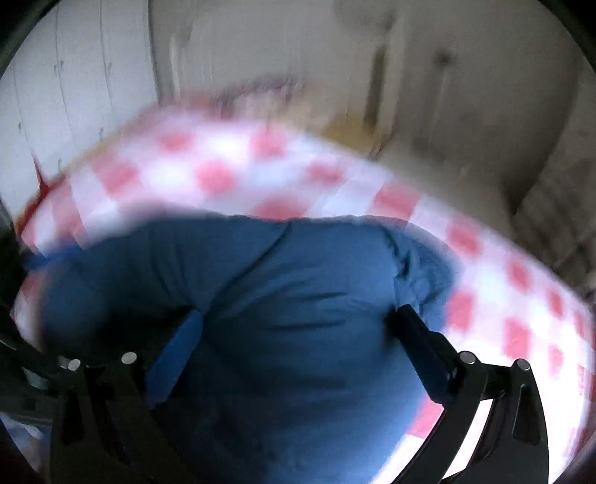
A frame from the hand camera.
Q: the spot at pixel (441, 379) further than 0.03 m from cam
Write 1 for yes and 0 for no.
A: 1
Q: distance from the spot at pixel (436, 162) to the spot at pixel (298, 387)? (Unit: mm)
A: 853 mm.
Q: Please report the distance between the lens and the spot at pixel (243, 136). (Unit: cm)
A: 35.1 cm.
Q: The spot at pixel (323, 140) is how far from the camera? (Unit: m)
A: 0.715 m.
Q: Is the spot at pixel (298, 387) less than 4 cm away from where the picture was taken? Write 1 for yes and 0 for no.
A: 0
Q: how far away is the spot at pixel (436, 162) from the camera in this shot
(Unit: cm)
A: 67.4 cm.
